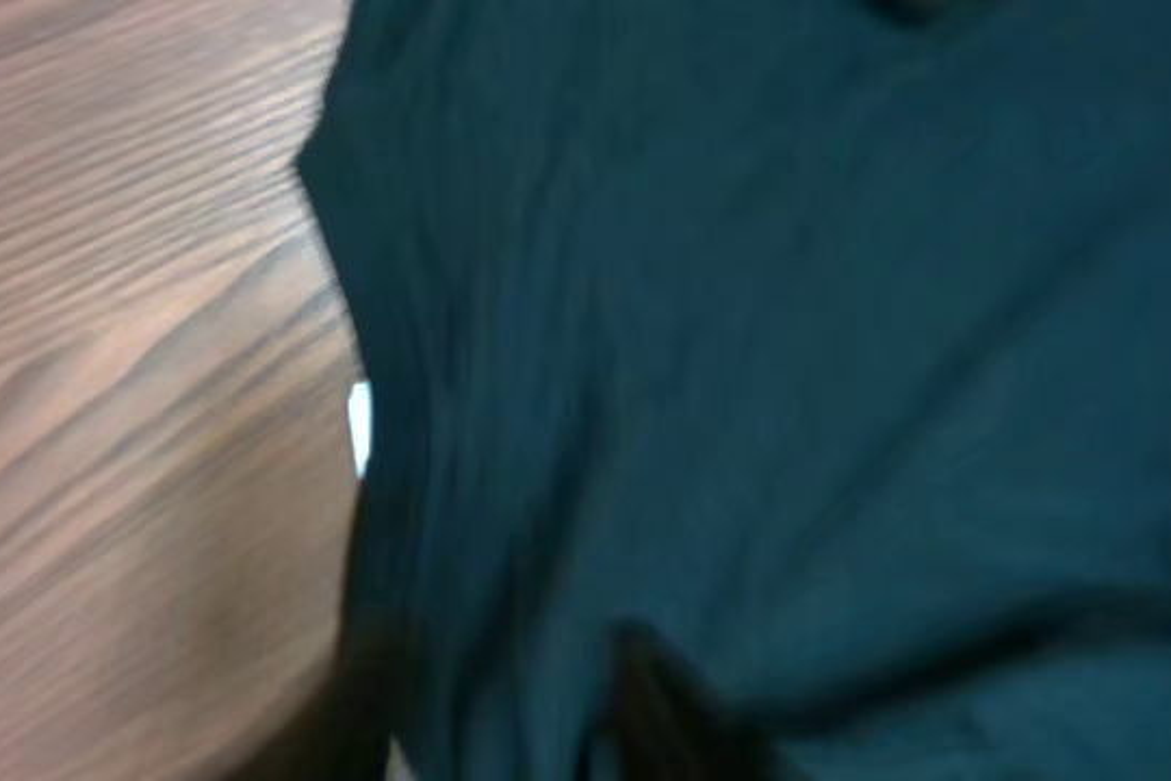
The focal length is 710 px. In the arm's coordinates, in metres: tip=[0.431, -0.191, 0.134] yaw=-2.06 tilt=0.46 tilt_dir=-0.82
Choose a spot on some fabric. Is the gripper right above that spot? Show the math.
Fabric: pixel (762, 246)
Going straight down, the gripper lands at: (442, 483)
Error right in the image ~ 0.112 m
Error up in the image ~ 0.083 m
Image right, in the arm's axes = (cos(yaw), sin(yaw)) = (cos(-2.06), sin(-2.06)) = (-0.470, -0.883)
Image up, in the arm's axes = (-sin(yaw), cos(yaw)) = (0.883, -0.470)
Move = error right * image right + error up * image up = 0.112 * (-0.470, -0.883) + 0.083 * (0.883, -0.470) = (0.021, -0.138) m
Target = tip + move = (0.431, -0.191) + (0.021, -0.138) = (0.452, -0.329) m
Length of the move = sqrt(0.021**2 + (-0.138)**2) = 0.140 m
Lined up (within 0.02 m)? 0.140 >= 0.02, so no
